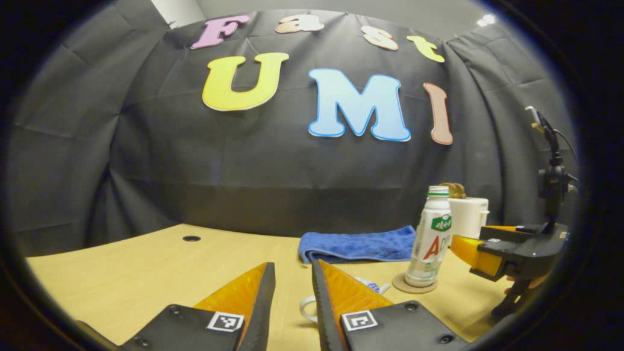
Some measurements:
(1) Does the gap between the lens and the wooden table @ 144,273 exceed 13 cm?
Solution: Yes.
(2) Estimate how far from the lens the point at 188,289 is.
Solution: 23.0 cm.
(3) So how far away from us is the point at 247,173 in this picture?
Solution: 72.1 cm.
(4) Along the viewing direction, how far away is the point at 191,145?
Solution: 69.8 cm.
